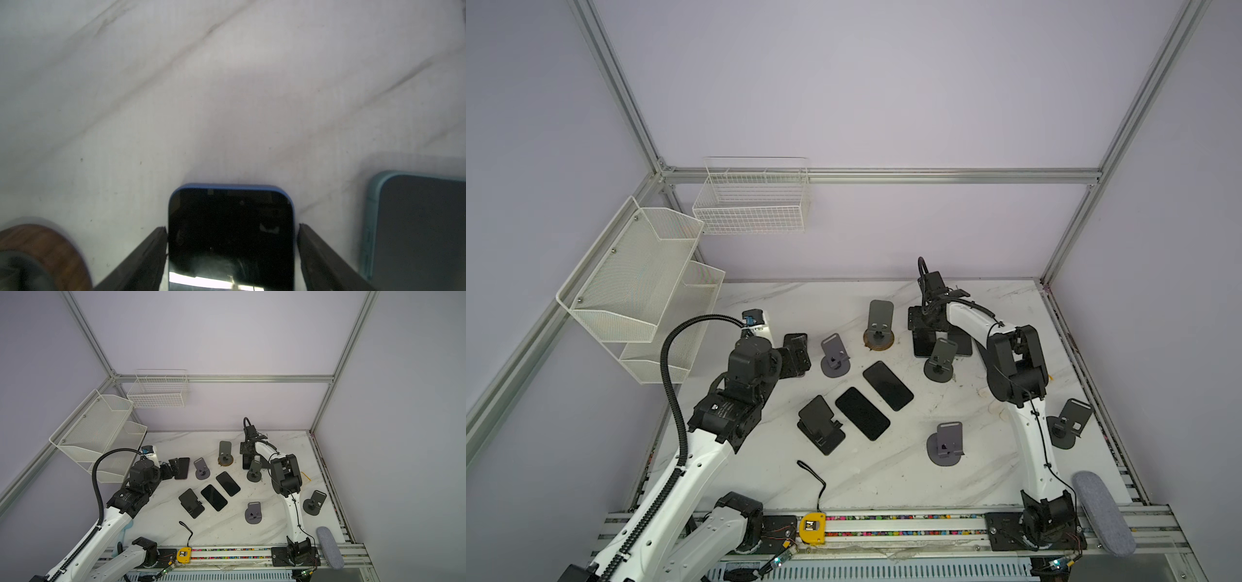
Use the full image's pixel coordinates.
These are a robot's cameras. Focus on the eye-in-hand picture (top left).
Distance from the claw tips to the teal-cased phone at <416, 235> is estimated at 0.098m.
